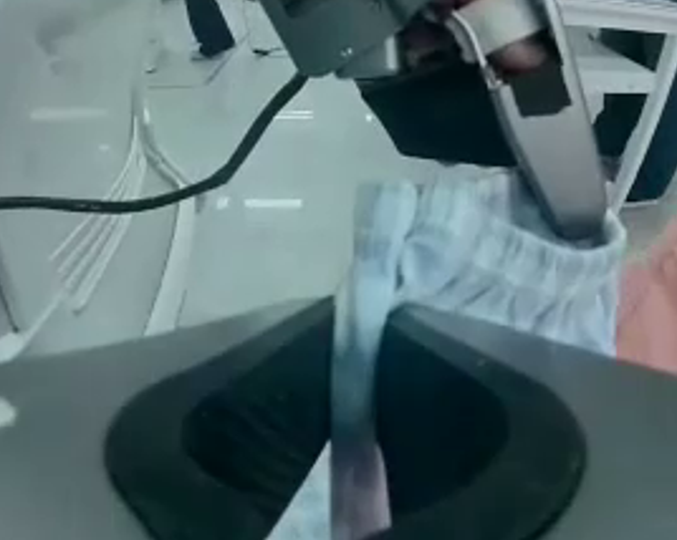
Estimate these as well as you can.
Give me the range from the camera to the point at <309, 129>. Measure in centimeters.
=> 168.3 centimeters.
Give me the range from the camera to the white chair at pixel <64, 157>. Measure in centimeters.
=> 36.9 centimeters.
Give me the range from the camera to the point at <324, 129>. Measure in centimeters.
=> 168.1 centimeters.
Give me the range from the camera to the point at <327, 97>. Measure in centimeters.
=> 191.0 centimeters.
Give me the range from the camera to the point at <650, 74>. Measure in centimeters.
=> 76.9 centimeters.
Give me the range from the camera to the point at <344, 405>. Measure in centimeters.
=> 12.5 centimeters.
